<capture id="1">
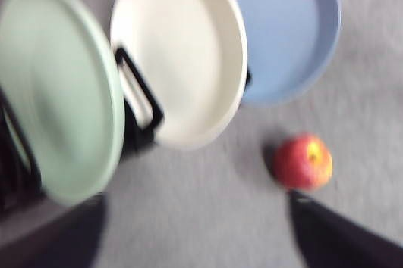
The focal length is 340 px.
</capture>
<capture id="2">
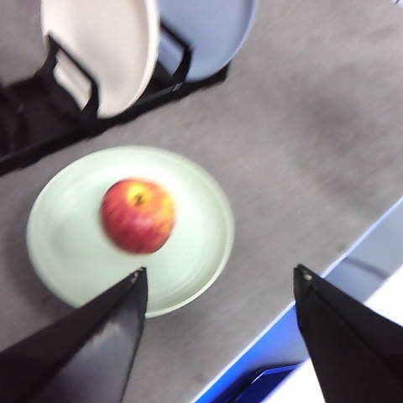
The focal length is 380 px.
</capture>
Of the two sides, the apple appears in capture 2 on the left.
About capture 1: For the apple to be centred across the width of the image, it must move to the left.
